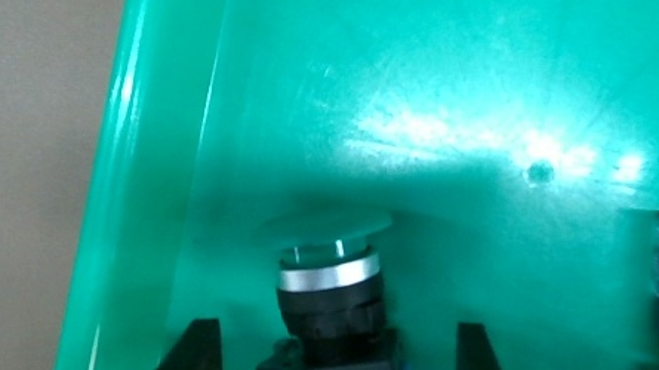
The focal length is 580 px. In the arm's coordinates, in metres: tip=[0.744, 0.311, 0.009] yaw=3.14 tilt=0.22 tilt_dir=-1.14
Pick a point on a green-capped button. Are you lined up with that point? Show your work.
Green-capped button: at (330, 293)
Spot straight below the gripper: (342, 350)
Error right in the image ≈ 0.001 m
Error up in the image ≈ 0.019 m
Image right, in the arm's axes = (cos(yaw), sin(yaw)) = (cos(3.14), sin(3.14)) = (-1.000, 0.002)
Image up, in the arm's axes = (-sin(yaw), cos(yaw)) = (-0.002, -1.000)
Move = error right × image right + error up × image up = 0.001 × (-1.000, 0.002) + 0.019 × (-0.002, -1.000) = (-0.001, -0.019) m
Target = tip + move = (0.744, 0.311) + (-0.001, -0.019) = (0.743, 0.292) m
Length of the move = √((-0.001)² + (-0.019)²) = 0.019 m
Lined up (within 0.02 m)? 0.019 < 0.02, so yes
